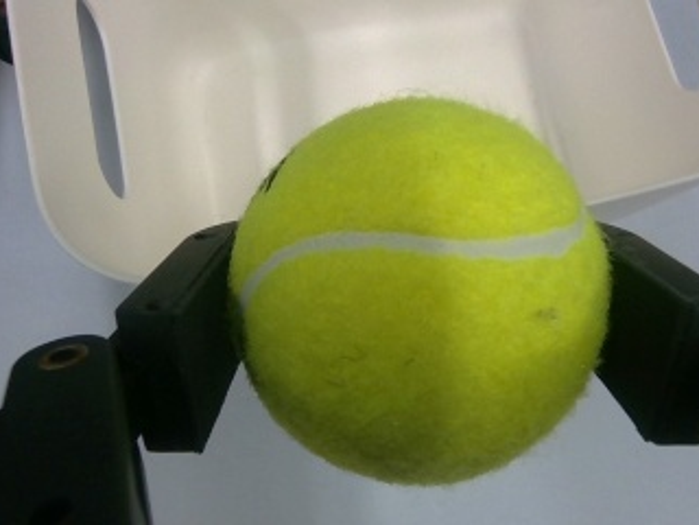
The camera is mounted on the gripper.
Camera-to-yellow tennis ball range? 0.064m
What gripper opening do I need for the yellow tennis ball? 0.060m
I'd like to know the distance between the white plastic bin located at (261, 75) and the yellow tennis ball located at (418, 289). 0.277m
